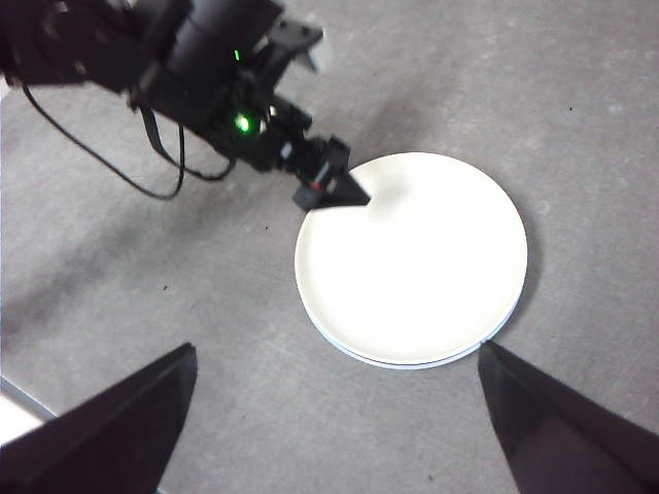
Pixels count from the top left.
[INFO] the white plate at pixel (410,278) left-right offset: 2.6 inches to the right
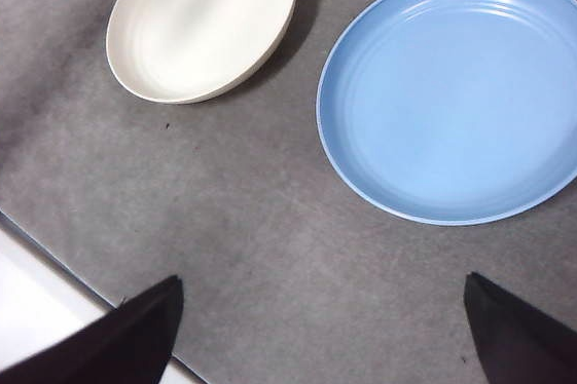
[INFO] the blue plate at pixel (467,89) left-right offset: 4.1 inches to the right
